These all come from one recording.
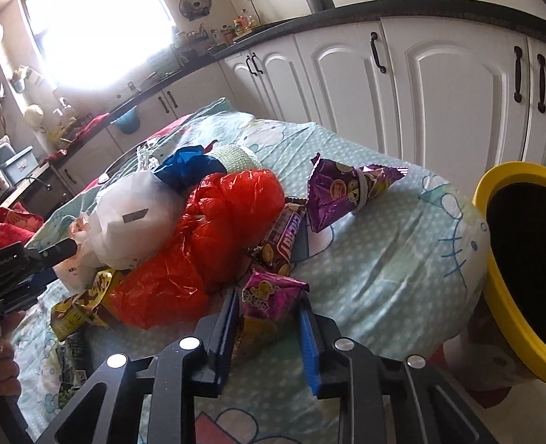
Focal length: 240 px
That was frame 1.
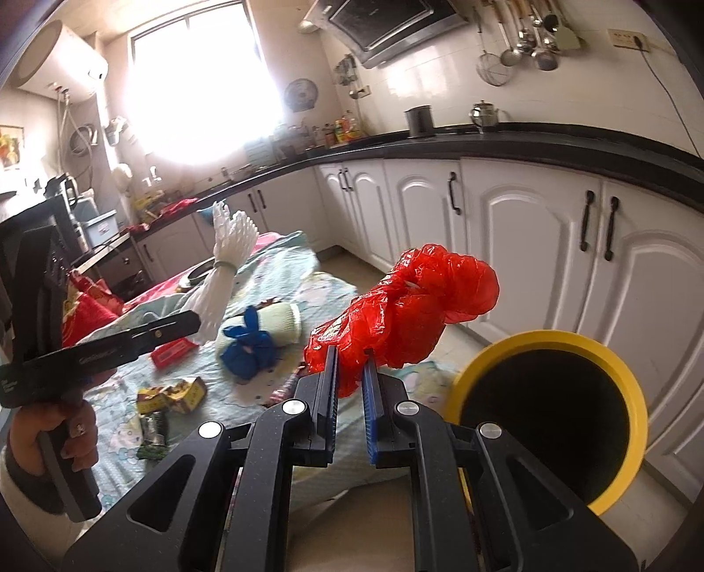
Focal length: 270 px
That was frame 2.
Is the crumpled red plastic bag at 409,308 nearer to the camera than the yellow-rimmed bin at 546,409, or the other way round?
crumpled red plastic bag

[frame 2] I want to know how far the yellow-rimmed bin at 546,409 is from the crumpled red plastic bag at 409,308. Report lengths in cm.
39.8

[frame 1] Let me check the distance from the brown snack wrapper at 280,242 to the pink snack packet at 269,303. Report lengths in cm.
4.4

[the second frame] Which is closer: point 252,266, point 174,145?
point 252,266

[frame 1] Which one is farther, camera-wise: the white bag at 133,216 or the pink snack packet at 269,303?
white bag

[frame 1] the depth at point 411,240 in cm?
12.9

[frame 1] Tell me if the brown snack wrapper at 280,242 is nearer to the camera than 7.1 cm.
No

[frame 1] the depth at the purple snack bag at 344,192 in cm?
15.2

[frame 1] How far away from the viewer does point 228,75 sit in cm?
137.9

